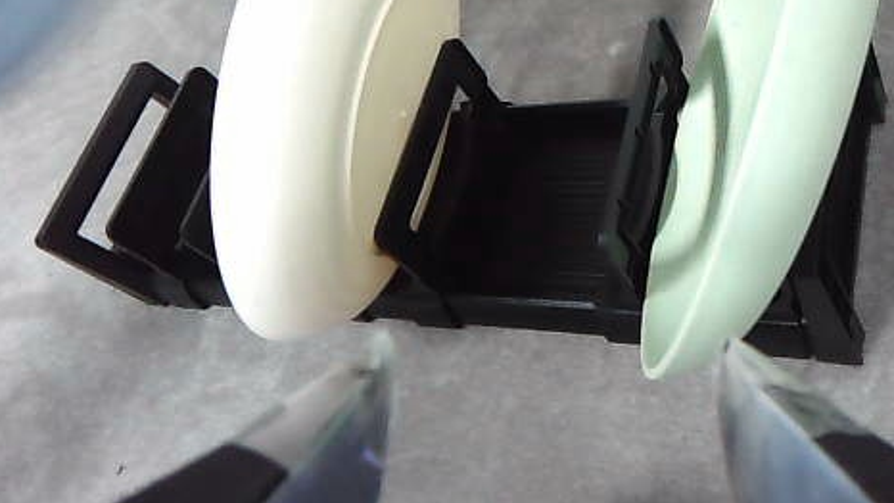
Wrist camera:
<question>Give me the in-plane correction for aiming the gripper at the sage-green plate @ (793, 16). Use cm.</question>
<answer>5.2 cm right, then 4.1 cm up.</answer>
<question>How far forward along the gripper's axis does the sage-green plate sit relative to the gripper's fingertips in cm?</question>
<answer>7.5 cm.</answer>
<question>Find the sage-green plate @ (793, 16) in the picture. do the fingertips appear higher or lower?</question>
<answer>Lower.</answer>
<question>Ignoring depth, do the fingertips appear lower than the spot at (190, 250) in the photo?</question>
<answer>Yes.</answer>
